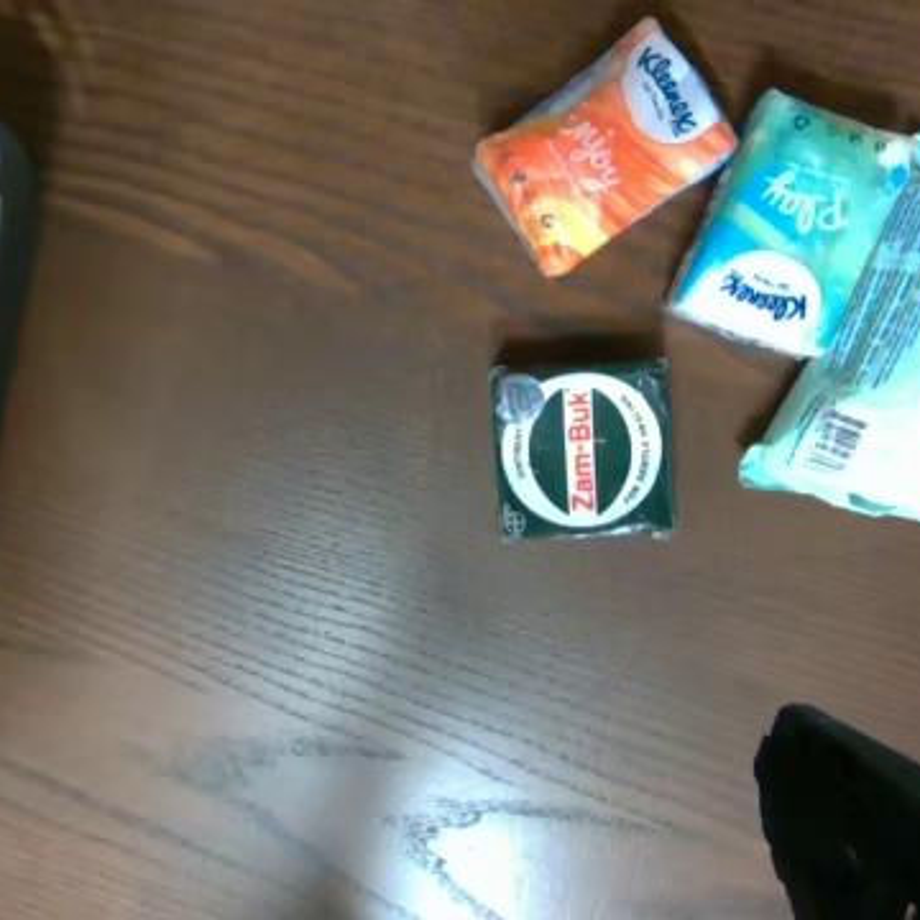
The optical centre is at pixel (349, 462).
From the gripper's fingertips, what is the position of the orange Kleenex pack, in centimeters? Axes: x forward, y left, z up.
17.3, -9.0, 13.8

